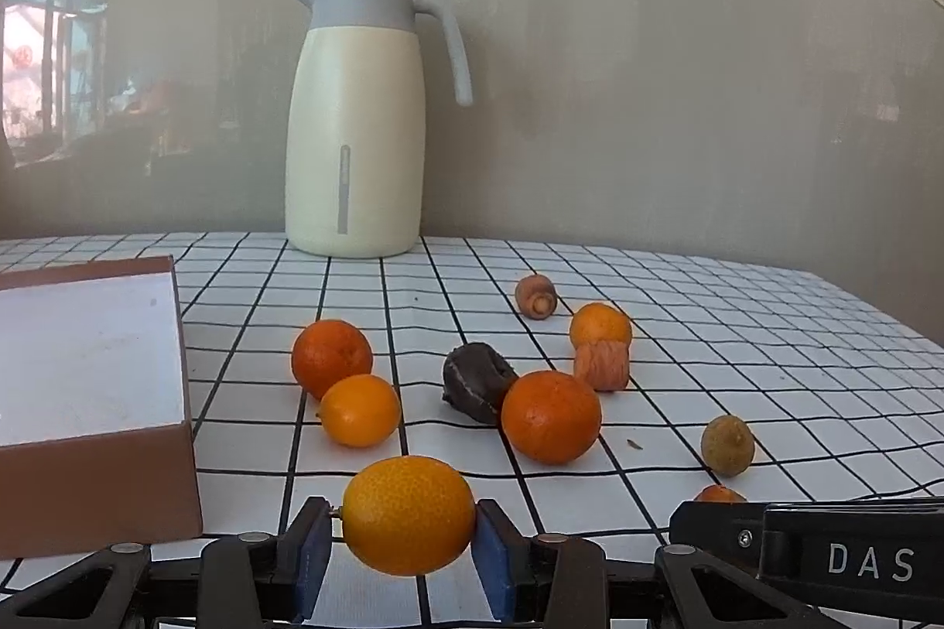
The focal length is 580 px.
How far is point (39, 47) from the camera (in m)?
0.522
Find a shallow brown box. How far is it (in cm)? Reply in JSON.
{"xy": [14, 413], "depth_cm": 24.3}
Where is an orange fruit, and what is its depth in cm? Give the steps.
Location: (409, 514)
Endpoints: (407, 456), (407, 576)
Apparent size = 576 - 456 = 120 px
Physical size ≈ 3.0 cm
Depth = focal length * physical size / apparent size = 580 * 3.0 / 120 = 14.5 cm
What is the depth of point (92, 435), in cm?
15.7
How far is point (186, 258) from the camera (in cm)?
50.7
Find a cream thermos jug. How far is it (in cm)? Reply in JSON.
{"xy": [357, 95], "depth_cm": 46.4}
